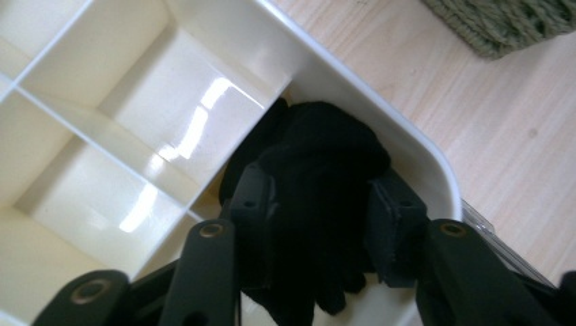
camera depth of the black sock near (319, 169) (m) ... 0.078
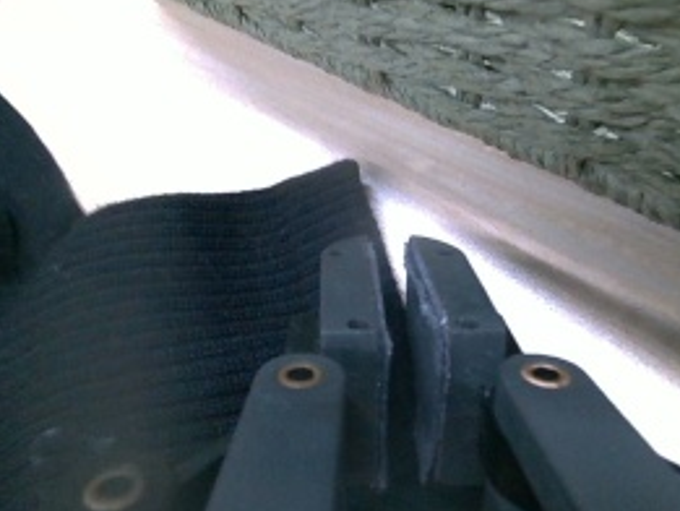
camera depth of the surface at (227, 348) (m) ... 0.102
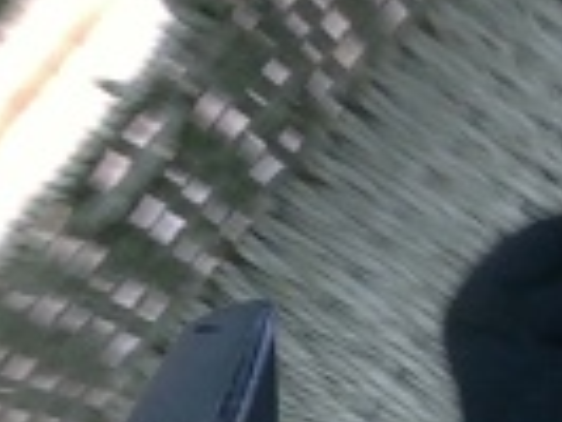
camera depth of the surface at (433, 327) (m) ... 0.208
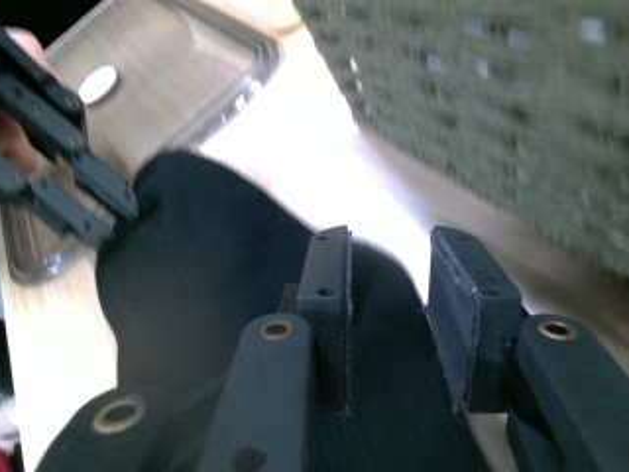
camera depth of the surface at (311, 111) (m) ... 0.216
